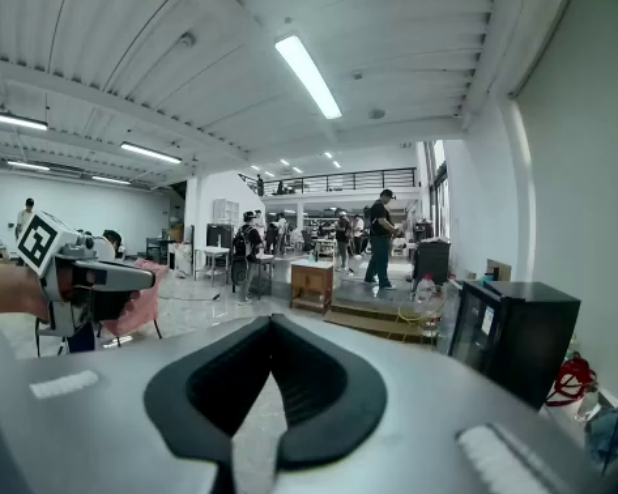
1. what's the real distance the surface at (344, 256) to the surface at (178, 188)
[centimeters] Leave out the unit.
499.5
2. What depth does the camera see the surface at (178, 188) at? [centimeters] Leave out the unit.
466.3
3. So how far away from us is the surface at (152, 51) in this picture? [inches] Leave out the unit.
34.1
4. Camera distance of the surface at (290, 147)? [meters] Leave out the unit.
3.314
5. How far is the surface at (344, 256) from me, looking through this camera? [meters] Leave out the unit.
5.090
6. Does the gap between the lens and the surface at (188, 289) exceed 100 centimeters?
Yes.
